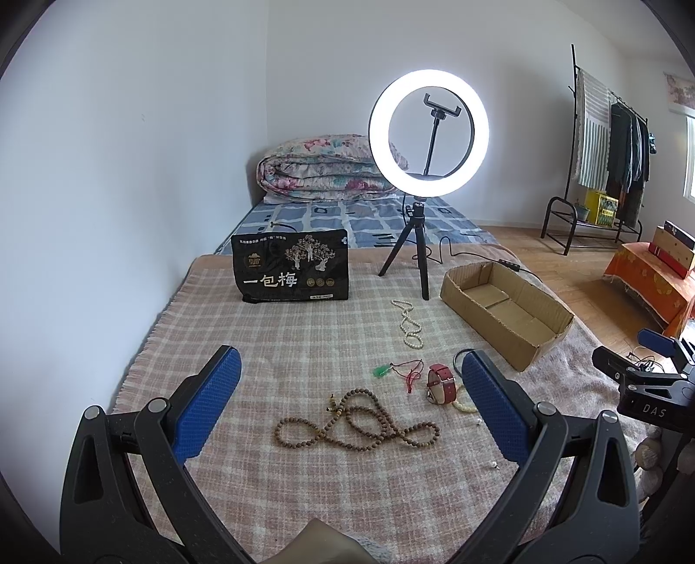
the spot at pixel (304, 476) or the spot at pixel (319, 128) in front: spot at pixel (304, 476)
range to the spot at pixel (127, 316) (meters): 0.376
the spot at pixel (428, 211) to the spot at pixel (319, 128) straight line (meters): 0.926
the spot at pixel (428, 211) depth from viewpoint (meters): 1.195
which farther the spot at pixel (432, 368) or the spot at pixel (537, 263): spot at pixel (537, 263)
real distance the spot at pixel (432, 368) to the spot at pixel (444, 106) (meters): 0.450
